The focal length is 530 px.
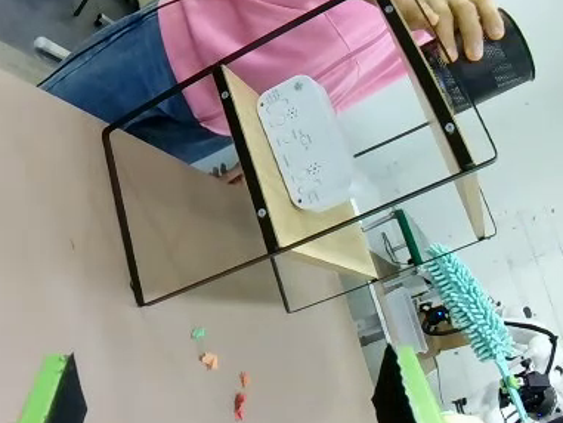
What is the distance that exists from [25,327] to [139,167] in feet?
1.026

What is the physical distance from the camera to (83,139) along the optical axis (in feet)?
1.788

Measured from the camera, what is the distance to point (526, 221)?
381.2cm

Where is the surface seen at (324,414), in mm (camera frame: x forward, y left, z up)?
(838, -76, -334)

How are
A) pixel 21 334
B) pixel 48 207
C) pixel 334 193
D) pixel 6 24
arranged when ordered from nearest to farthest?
pixel 21 334, pixel 48 207, pixel 334 193, pixel 6 24

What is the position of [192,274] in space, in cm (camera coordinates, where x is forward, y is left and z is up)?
(63.8, 10.7, -7.6)

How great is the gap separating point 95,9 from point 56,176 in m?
1.873

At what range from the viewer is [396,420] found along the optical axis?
0.401ft

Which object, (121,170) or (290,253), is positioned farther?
(121,170)

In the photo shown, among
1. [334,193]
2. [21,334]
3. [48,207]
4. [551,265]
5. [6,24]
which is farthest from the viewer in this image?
[551,265]

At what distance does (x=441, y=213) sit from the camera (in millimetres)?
4031

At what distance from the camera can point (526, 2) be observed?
2.843 m

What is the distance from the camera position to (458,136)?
417 mm

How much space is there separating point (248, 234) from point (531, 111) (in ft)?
12.512

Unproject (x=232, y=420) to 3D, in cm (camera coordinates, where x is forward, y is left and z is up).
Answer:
(56.6, 5.1, -23.5)

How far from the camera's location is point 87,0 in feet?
6.494

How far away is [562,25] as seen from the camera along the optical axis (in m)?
3.089

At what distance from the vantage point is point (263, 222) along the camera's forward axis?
1.553ft

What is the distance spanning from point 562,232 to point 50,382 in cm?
417.9

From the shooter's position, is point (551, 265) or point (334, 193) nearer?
point (334, 193)

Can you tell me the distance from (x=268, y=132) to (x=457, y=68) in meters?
0.207

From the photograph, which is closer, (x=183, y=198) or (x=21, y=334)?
(x=21, y=334)

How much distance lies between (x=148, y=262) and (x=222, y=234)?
0.231 m
